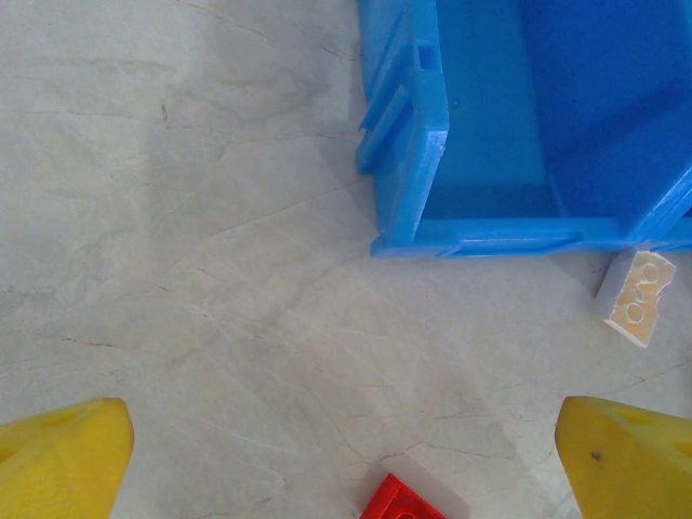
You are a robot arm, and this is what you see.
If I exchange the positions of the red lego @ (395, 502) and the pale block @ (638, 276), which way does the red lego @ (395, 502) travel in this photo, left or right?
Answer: right
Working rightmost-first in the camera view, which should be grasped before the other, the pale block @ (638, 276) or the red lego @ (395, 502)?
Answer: the pale block
